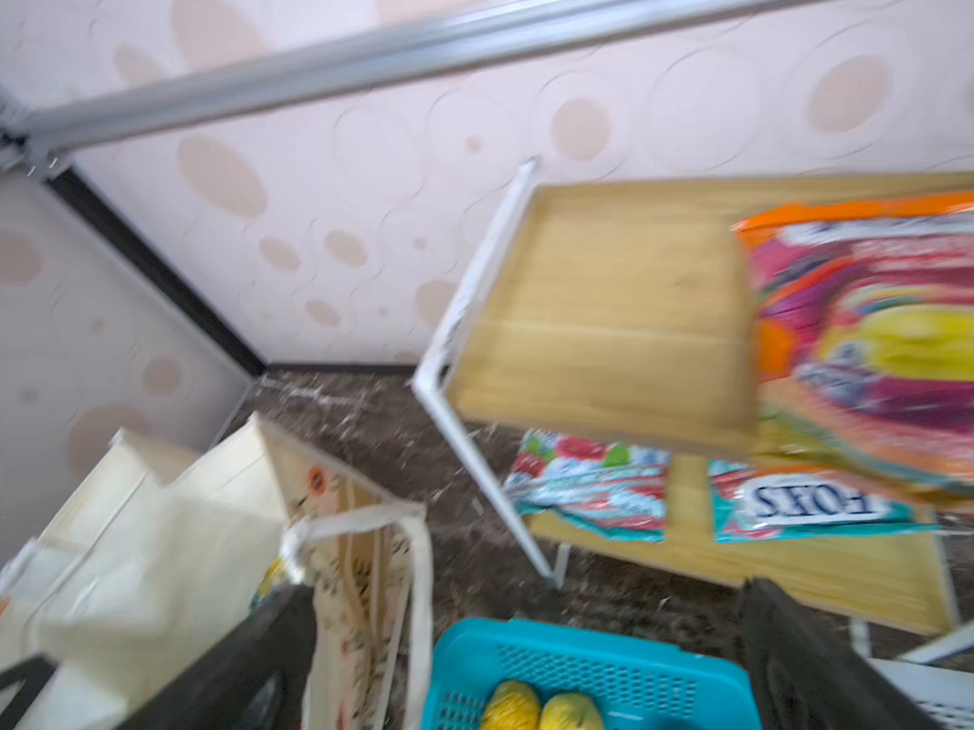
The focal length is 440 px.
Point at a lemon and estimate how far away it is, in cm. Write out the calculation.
Pixel: (569, 722)
Endpoints: (540, 722), (602, 722)
Span in the image = 602 − 540 = 62 px
Physical span ≈ 5.3 cm
Depth = focal length × physical span ÷ span in the image = 440 × 5.3 ÷ 62 = 37.6 cm
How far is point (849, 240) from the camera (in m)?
0.200
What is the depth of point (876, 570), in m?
0.293
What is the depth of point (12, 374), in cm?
53.4
